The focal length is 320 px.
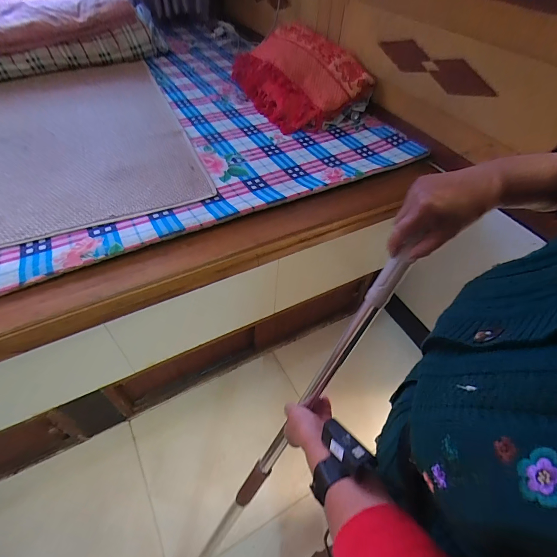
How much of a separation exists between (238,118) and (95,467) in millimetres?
1254

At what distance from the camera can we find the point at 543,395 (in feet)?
0.60

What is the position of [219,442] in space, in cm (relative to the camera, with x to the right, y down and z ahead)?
(-20.9, 57.7, 113.8)

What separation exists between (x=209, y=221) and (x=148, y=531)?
3.013 feet

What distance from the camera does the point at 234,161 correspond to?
997mm

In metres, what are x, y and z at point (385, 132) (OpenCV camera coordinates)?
(0.379, -0.517, 1.146)

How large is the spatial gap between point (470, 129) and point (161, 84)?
3.814 feet

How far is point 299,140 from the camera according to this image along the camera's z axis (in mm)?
1091

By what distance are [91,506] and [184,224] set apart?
900 millimetres

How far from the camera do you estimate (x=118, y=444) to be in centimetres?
108.8

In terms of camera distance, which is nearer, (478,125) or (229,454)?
(478,125)

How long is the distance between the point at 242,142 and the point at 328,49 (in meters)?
0.45

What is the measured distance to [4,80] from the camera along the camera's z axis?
1.27 metres

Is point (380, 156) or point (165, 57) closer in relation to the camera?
point (380, 156)

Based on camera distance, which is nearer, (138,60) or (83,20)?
(83,20)

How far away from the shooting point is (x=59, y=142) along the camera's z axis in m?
1.00

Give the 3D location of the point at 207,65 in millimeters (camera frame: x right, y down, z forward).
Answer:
(-310, -930, 1413)

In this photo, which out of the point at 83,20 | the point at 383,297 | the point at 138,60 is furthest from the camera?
the point at 138,60

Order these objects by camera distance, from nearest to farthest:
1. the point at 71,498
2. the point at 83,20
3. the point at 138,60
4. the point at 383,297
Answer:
the point at 383,297 < the point at 71,498 < the point at 83,20 < the point at 138,60

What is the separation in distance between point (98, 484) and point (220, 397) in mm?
450

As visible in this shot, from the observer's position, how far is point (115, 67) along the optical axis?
1.40 metres

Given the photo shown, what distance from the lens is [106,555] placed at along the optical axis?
898 mm

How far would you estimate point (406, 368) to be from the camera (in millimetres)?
1383
